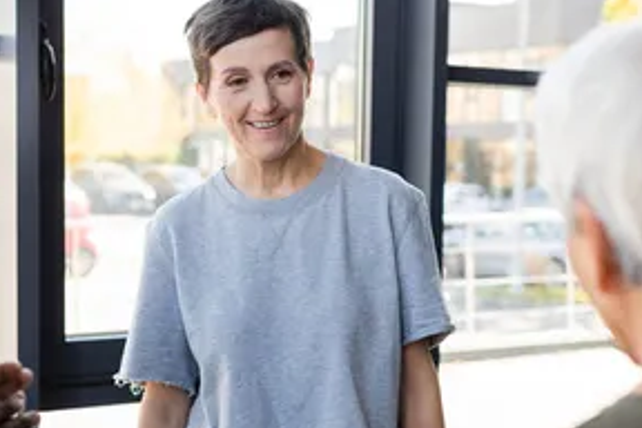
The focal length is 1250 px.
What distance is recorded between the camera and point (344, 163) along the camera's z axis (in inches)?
77.2

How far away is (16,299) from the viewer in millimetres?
2325

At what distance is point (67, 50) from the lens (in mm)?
2428

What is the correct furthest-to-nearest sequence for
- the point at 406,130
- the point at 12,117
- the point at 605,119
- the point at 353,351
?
the point at 406,130
the point at 12,117
the point at 353,351
the point at 605,119

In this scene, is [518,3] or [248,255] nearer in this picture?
[248,255]

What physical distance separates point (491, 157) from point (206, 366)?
4.24 feet

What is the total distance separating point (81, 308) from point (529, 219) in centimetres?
115

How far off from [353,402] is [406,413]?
5.4 inches

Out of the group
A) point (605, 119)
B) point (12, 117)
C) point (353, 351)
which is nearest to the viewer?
point (605, 119)

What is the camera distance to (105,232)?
250 centimetres

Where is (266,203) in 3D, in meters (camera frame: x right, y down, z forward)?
(-0.08, -0.01, 1.90)

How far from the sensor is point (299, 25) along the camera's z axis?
1946mm

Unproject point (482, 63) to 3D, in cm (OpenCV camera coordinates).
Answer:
(38, -35, 298)

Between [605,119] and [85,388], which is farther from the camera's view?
[85,388]

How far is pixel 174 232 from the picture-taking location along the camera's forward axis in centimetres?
192

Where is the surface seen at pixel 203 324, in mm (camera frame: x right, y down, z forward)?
(-176, 166, 1874)

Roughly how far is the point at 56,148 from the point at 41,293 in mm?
279

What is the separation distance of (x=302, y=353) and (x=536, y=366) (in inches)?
56.4

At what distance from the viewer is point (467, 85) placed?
2937 millimetres

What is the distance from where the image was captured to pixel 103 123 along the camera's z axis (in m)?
2.48

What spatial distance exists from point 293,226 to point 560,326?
4.72 ft

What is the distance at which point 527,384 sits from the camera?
10.3 ft

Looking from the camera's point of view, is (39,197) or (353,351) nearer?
(353,351)
